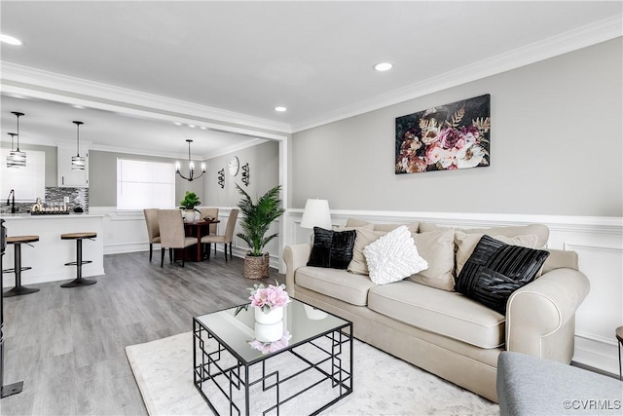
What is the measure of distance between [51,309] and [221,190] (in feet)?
13.7

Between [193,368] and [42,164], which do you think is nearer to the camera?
[193,368]

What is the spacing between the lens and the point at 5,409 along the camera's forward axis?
1632 mm

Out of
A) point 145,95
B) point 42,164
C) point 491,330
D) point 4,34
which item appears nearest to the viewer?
point 491,330

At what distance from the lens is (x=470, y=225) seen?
2.72m

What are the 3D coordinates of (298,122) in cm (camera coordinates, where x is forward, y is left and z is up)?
(457, 20, 130)

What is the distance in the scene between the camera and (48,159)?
5965mm

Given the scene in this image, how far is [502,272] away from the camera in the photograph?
1.86m

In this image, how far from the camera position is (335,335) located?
2.56 metres

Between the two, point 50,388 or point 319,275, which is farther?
point 319,275

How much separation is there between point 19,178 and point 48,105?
2.88 meters

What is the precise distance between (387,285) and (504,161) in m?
1.43

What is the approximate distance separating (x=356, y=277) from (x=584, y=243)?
1.65 metres

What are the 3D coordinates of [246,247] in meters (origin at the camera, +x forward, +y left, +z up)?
(6.02, 1.29, -0.80)

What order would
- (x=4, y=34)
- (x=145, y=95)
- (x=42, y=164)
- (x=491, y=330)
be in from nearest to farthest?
(x=491, y=330), (x=4, y=34), (x=145, y=95), (x=42, y=164)

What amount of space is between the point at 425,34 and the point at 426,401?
242 cm

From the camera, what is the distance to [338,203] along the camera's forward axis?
403 centimetres

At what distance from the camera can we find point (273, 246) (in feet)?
17.6

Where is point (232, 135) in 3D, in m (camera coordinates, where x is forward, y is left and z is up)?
(5.48, 1.44, 1.31)

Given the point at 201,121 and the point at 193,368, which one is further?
the point at 201,121

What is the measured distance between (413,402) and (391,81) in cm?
272

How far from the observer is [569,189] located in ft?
7.22

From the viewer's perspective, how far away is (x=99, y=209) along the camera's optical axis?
6.53 metres
